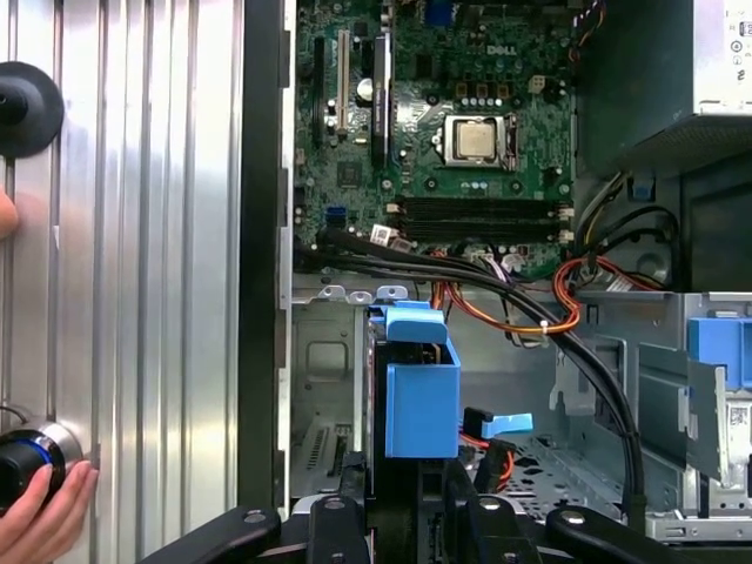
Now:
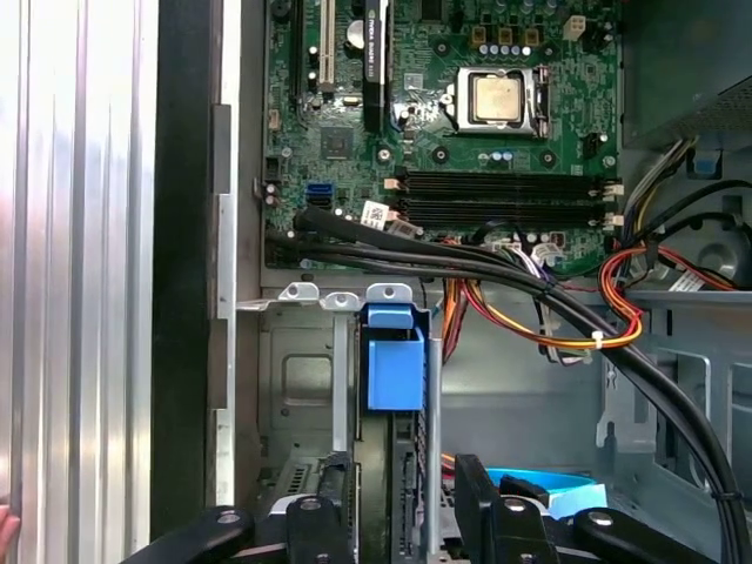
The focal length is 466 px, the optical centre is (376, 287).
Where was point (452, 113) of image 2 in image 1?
[441, 151]
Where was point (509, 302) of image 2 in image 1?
[481, 299]
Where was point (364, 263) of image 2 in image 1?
[372, 270]
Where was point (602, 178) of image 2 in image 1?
[556, 202]
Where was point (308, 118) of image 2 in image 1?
[327, 154]
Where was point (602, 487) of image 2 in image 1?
[529, 417]
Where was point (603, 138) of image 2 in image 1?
[558, 171]
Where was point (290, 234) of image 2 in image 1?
[314, 247]
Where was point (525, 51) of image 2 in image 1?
[498, 102]
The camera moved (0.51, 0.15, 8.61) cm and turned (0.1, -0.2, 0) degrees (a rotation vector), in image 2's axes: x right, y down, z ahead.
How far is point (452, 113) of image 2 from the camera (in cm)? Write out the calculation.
Match in image 1: (441, 151)
Lens distortion: small
With the camera's turn undone = (441, 151) rotated by (-0.1, 0.2, 0) degrees = (443, 152)
Parallax in y = 152 - 113 = 39 px
Pixels from centre = 152 - 287 = -135 px
Depth = (focal length * move down - pixels from centre * move ahead) / parallax = (466 * 0.15 - (-135) * 8.61) / 39 = (69.9 - (-1162.35)) / 39 = 1232.25 / 39 = 31.6 cm
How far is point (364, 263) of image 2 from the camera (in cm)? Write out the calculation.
Match in image 1: (372, 270)
Lens distortion: small
With the camera's turn undone = (372, 270) rotated by (-0.1, 0.2, 0) degrees = (374, 271)
Parallax in x = 374 - 364 = 10 px
Pixels from centre = 374 - 376 = -2 px
Depth = (focal length * move right - pixels from centre * move ahead) / parallax = (466 * 0.51 - (-2) * 8.61) / 10 = (237.66 - (-17.22)) / 10 = 254.88 / 10 = 25.5 cm
